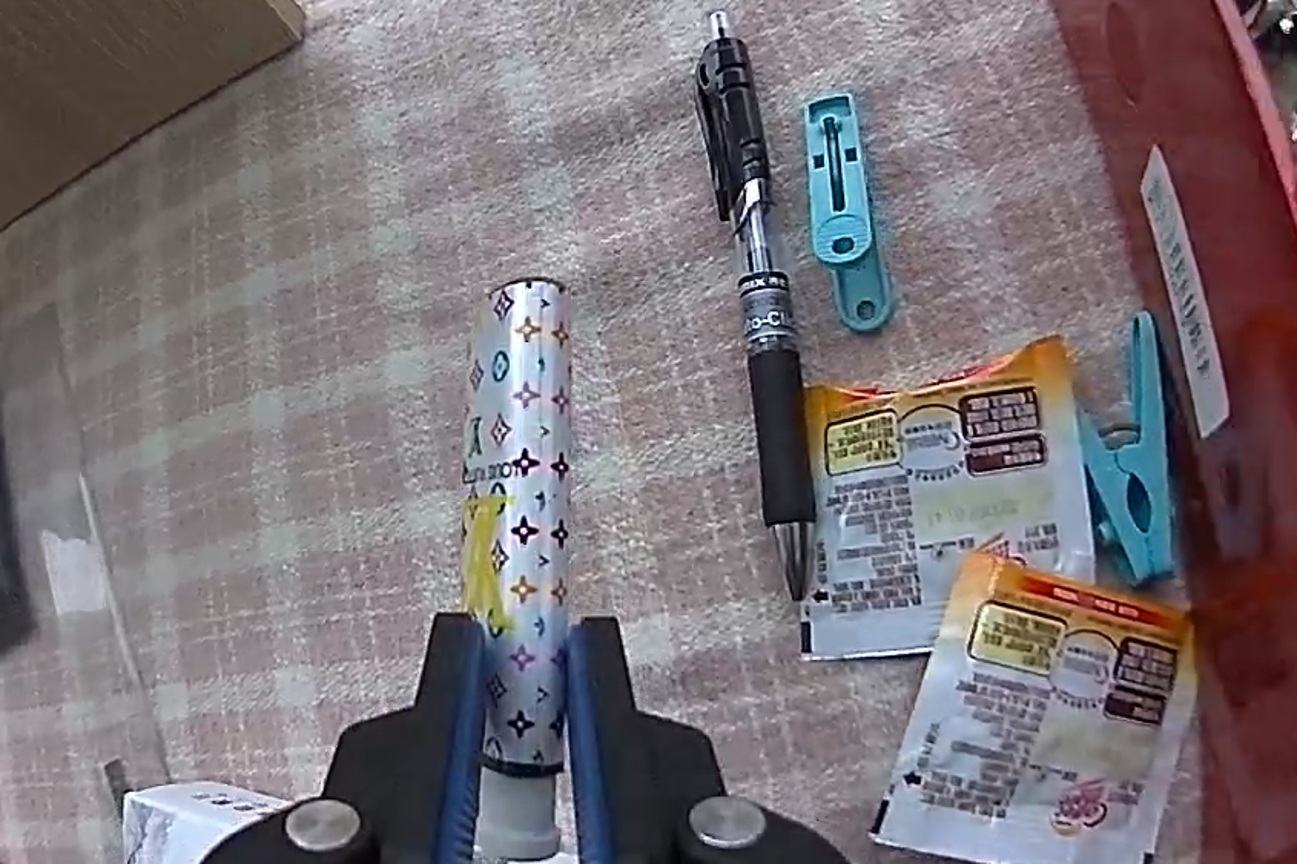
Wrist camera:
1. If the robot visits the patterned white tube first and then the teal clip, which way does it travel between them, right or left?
right
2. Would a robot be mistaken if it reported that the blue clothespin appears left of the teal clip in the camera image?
yes
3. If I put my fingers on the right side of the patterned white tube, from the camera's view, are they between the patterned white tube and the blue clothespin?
yes
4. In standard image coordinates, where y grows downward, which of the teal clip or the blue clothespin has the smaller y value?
the teal clip
